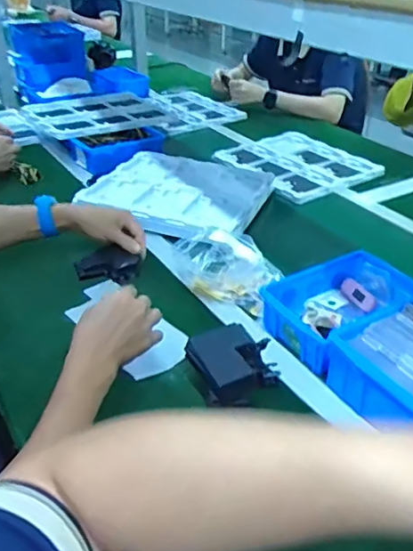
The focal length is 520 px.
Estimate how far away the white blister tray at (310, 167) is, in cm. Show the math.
Opposite edges: (213, 155), (384, 172)
Actual size: about 41.0 cm
Size in pixels = sqrt((384 - 213)^2 + (172 - 155)^2) = 172 px
Distance from the camera = focal length * actual size / size in pixels = 520 * 41.0 / 172 = 124.0 cm
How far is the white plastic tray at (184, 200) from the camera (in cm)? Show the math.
Opposite edges: (81, 189), (254, 217)
Actual size: about 34.9 cm
Size in pixels = sqrt((254 - 81)^2 + (217 - 189)^2) = 175 px
Distance from the camera = focal length * actual size / size in pixels = 520 * 34.9 / 175 = 103.7 cm
